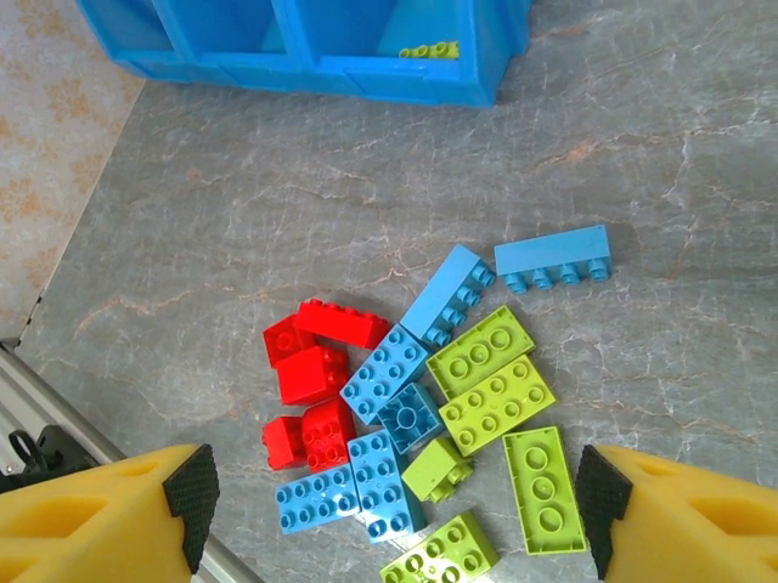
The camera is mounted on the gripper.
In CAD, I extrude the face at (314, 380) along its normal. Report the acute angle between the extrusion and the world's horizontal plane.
Approx. 88 degrees
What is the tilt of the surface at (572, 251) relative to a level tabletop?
Approx. 1 degree
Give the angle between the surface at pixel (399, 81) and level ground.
Approx. 86 degrees
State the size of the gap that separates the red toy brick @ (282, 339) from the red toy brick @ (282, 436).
Approx. 3.9 cm
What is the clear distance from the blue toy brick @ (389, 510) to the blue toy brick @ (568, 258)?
Approx. 11.9 cm
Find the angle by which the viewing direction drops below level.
Approx. 59 degrees
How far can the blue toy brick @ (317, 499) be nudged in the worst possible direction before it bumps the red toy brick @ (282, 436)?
Approx. 0.9 cm
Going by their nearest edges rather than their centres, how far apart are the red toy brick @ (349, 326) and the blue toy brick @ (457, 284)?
Approx. 2.1 cm
